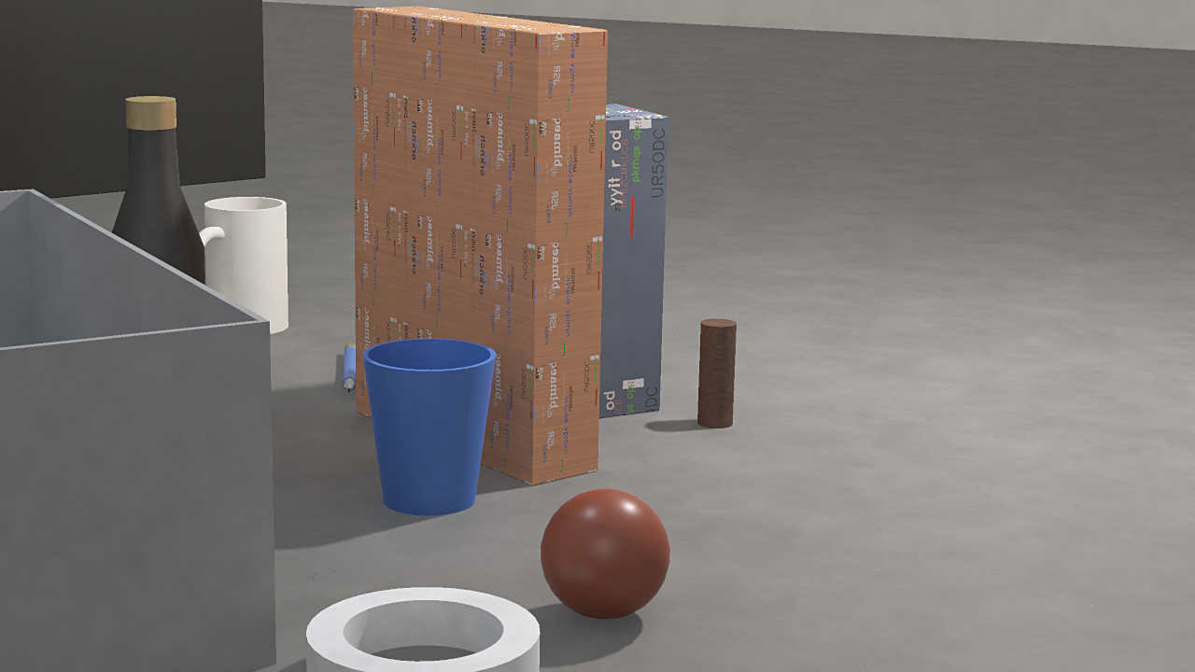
**Question:** Can you tell how far the cylinder seen at <716, 373> is from the camera? Measure in feet.
**Answer:** Looking through the camera, the cylinder seen at <716, 373> is about 4.4 ft away.

**Question:** Are the camera and the ball seen at <605, 553> separated by more than 1.8 ft?
**Answer:** Yes.

**Question:** Measure the cylinder seen at <716, 373> to the box seen at <486, 215>, straight line. Measure in feet.
**Answer:** The segment joining the cylinder seen at <716, 373> and the box seen at <486, 215> has a length of 0.7 ft.

**Question:** Please identify which of the box seen at <486, 215> and the pen seen at <349, 367> is nearest the camera.
**Answer:** The box seen at <486, 215> and the pen seen at <349, 367> differ in depth, and the closer of them is the box.

**Question:** which is nearer, the point at <768, 611> or the point at <430, 227>
**Answer:** The nearer to the camera, of the point at <768, 611> and the point at <430, 227>, is the point at <768, 611>.

**Question:** Could you estimate how much farther the point at <651, 395> is from the camera than the point at <407, 397>? Measure in feet.
**Answer:** The camera's distance to the point at <651, 395> is greater than its distance to the point at <407, 397> by 0.8 ft.

**Question:** Give the depth of the point at <528, 107> relative to the camera. Measure in feet.
**Answer:** In camera coordinates, the point at <528, 107> has a depth of 3.8 ft.

**Question:** Range to the point at <82, 178>? Measure in feet.
**Answer:** The point at <82, 178> is at a depth of 5.5 ft.

